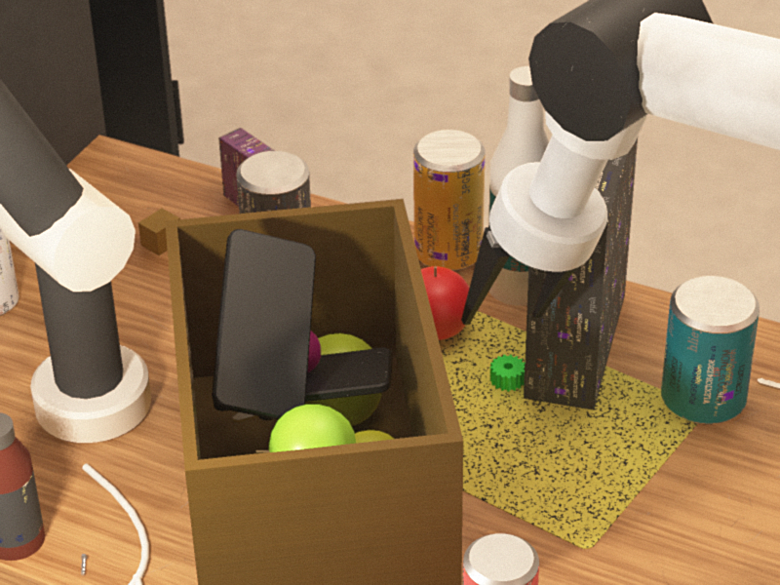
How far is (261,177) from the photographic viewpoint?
1699 mm

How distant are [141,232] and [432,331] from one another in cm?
45.9

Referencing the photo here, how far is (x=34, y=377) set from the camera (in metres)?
1.624

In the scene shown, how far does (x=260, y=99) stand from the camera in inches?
143.67

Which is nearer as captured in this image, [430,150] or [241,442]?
[241,442]

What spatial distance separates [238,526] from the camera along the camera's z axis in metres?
1.378

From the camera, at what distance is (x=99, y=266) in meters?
1.510

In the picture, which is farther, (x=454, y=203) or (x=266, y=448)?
(x=454, y=203)

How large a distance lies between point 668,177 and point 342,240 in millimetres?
1920

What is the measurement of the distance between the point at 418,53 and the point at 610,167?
2.246 m

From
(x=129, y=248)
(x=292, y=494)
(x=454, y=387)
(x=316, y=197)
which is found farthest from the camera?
(x=316, y=197)

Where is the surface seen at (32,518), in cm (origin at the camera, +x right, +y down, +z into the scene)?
(-28.2, 17.8, 149.0)

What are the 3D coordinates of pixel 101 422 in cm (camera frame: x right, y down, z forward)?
(-24.3, 11.0, 159.3)

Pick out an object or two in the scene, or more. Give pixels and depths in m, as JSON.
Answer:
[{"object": "can", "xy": [448, 199], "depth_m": 1.729}, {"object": "gear", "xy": [507, 372], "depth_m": 1.646}]

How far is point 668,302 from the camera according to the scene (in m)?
1.745

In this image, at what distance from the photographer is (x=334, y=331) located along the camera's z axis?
1.656 metres

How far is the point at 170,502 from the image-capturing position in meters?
1.552

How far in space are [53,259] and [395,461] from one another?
1.071ft
